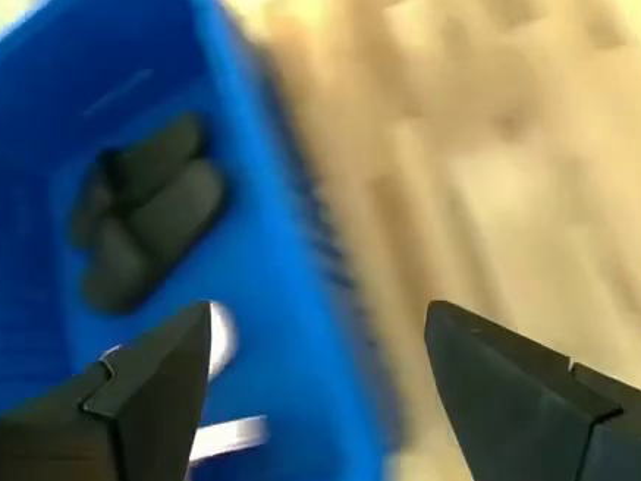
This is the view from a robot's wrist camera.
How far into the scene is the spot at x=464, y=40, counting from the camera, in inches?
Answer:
20.1 inches
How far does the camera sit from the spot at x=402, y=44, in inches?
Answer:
21.2 inches
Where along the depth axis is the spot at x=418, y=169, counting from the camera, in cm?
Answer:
50.2 centimeters
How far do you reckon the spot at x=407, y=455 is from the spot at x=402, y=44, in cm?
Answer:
43.0 centimeters
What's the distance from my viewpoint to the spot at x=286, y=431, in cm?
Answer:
48.9 centimeters
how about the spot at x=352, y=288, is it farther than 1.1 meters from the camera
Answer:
No
